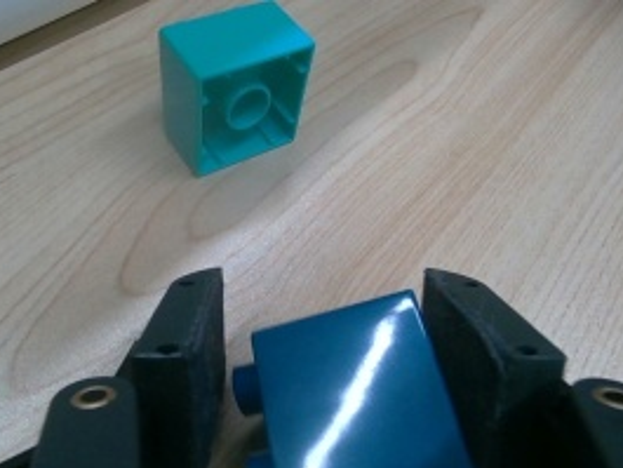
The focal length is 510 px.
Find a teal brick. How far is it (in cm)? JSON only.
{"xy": [236, 83], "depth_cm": 11.7}
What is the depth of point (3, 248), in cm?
11.7
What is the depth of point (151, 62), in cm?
15.5
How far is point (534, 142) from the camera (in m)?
0.162
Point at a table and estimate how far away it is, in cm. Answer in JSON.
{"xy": [595, 177], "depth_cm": 15.7}
